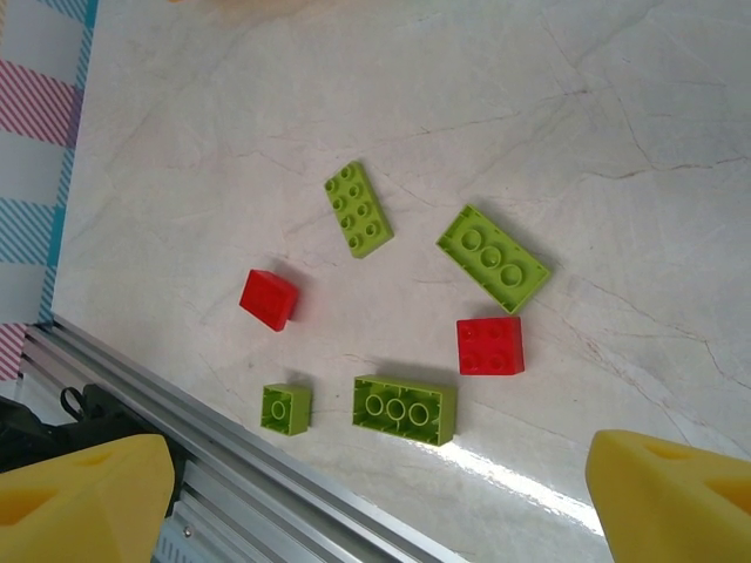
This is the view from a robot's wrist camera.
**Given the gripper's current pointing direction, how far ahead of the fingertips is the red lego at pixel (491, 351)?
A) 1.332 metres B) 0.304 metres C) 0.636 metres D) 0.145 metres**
D) 0.145 metres

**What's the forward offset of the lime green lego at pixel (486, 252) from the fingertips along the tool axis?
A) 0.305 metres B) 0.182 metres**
B) 0.182 metres

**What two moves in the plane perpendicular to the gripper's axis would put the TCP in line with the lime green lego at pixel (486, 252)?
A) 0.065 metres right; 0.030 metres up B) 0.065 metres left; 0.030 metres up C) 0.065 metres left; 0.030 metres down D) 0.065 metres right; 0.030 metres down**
D) 0.065 metres right; 0.030 metres down

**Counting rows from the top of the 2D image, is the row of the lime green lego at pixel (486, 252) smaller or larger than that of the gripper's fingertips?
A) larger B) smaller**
B) smaller

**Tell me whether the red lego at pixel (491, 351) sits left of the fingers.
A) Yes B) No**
B) No

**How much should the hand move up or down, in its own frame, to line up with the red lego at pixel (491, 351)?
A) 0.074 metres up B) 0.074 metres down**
B) 0.074 metres down

